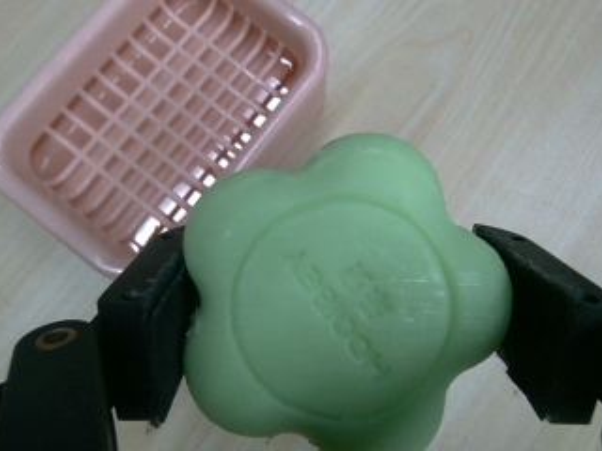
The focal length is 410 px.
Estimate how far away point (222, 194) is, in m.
0.07
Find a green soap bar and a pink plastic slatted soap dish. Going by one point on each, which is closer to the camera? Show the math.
Green soap bar: at (354, 290), depth ≈ 7.0 cm
Pink plastic slatted soap dish: at (177, 91), depth ≈ 17.3 cm
Depths: 7.0 < 17.3
Answer: green soap bar
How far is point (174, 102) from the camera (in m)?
0.17
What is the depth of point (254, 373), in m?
0.07
